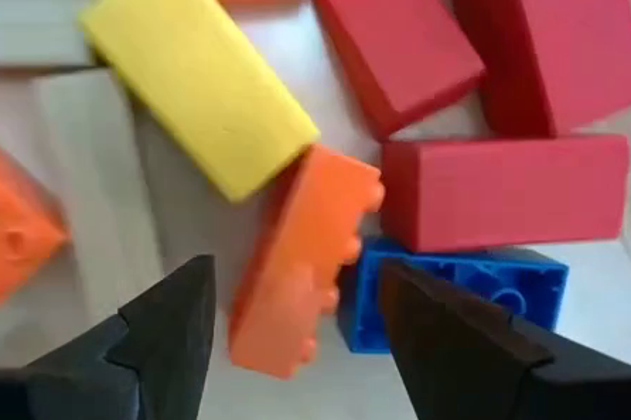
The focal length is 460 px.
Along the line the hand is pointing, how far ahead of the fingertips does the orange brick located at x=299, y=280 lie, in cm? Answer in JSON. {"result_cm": 1.2}
